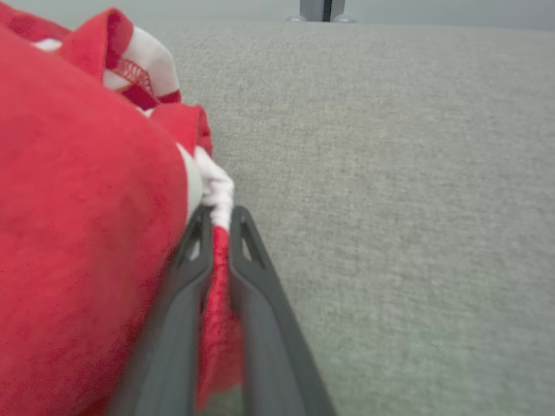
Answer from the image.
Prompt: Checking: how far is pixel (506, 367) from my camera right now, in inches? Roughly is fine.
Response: 4

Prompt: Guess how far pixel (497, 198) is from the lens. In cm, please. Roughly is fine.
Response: 14

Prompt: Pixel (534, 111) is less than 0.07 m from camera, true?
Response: no

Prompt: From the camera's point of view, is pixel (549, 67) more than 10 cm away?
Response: yes

